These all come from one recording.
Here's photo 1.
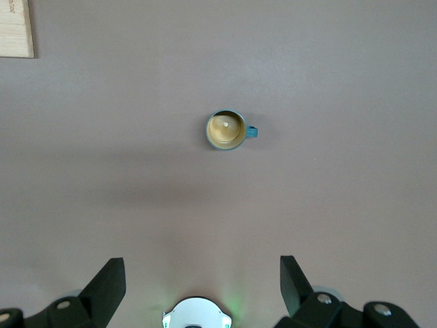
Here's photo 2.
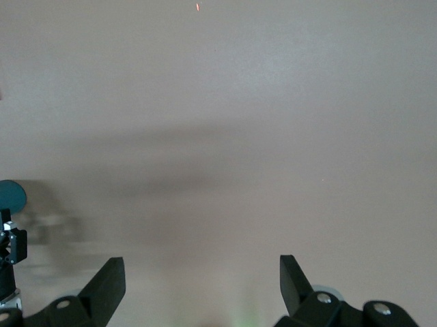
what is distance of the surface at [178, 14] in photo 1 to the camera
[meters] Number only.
0.565

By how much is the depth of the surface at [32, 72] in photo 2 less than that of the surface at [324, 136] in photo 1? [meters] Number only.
0.109

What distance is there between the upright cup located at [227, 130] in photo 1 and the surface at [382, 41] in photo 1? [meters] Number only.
0.390

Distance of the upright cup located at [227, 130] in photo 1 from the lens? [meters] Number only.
0.614

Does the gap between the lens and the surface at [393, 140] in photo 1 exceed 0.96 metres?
No

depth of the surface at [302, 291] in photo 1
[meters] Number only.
0.114

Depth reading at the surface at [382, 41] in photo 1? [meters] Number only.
0.570

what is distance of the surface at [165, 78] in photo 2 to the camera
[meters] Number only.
0.507

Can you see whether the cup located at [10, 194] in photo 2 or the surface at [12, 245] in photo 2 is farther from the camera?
cup located at [10, 194] in photo 2

